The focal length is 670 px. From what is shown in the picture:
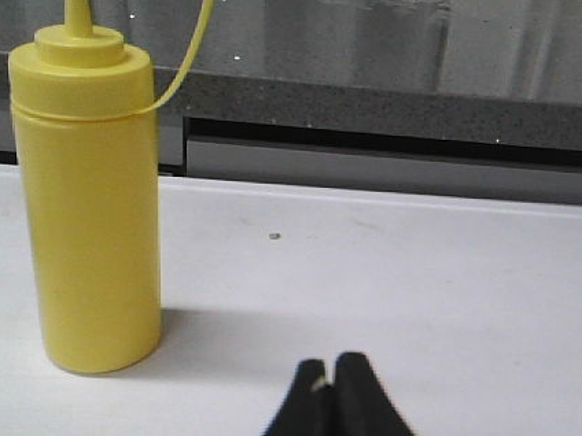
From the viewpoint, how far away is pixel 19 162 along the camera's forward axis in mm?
320

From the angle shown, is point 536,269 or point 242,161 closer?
point 536,269

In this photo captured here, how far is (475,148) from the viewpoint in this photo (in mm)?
592

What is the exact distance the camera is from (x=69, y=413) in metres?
0.343

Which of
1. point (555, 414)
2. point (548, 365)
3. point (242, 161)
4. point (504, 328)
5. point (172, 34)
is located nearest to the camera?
point (555, 414)

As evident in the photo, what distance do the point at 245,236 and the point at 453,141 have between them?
0.212 meters

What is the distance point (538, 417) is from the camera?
35.8 cm

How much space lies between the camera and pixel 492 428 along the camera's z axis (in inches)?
13.77

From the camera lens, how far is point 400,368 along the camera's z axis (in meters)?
0.388

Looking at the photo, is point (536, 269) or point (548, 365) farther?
point (536, 269)

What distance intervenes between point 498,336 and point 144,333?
0.215 meters

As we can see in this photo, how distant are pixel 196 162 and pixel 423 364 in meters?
0.286

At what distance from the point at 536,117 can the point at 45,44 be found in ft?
1.297

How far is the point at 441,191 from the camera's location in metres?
0.596

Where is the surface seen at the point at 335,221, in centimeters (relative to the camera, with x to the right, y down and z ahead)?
(3.6, 0.3, 53.6)

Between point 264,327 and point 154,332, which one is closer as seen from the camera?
point 154,332

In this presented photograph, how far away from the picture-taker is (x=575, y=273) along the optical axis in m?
0.490

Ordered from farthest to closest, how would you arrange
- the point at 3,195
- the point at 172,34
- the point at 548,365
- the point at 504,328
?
the point at 172,34 > the point at 3,195 > the point at 504,328 > the point at 548,365

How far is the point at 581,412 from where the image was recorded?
364 millimetres

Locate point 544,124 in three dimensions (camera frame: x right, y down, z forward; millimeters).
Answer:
(210, -78, 551)

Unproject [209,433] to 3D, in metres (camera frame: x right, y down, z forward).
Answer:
(-0.040, 0.106, 0.336)

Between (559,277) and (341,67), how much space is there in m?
0.253

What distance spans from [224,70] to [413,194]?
0.195 metres
